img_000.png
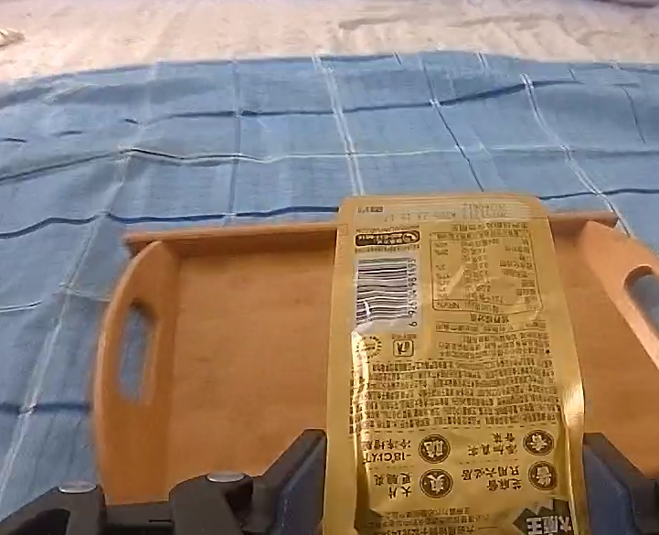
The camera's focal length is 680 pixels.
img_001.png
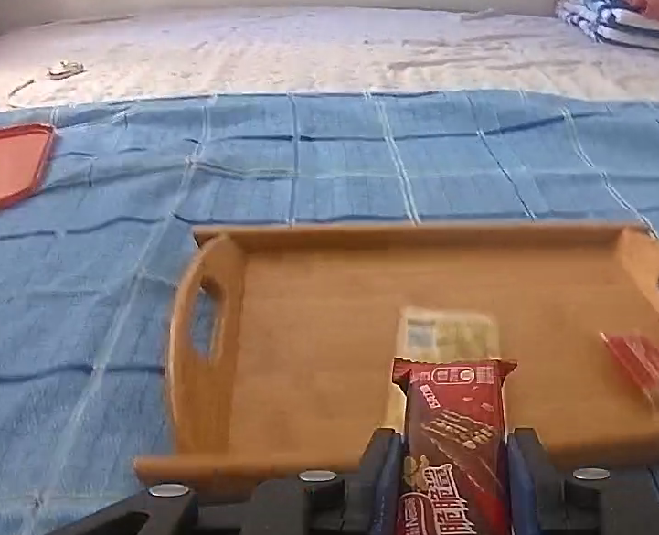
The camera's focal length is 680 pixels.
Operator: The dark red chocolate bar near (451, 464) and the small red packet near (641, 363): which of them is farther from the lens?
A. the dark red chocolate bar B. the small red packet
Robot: B. the small red packet
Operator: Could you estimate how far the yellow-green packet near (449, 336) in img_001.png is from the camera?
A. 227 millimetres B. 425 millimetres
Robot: B. 425 millimetres
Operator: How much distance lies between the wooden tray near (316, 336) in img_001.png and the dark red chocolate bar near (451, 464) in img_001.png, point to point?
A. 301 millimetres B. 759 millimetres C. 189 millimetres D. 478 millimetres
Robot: A. 301 millimetres
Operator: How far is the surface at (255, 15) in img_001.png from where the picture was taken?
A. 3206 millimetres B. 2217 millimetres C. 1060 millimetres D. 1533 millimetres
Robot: D. 1533 millimetres
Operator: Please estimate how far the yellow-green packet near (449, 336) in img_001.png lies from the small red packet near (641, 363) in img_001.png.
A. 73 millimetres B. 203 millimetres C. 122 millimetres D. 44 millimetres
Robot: C. 122 millimetres
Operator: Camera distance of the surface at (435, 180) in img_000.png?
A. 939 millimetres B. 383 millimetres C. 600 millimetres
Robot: C. 600 millimetres
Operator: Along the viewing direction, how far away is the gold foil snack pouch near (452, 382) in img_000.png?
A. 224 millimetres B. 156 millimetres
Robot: B. 156 millimetres
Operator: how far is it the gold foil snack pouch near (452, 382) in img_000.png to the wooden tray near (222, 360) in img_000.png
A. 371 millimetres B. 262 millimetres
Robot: B. 262 millimetres
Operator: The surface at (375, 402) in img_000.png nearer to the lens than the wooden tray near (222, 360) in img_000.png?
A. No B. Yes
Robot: B. Yes
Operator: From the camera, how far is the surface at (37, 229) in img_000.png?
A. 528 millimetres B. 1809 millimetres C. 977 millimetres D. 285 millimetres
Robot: A. 528 millimetres
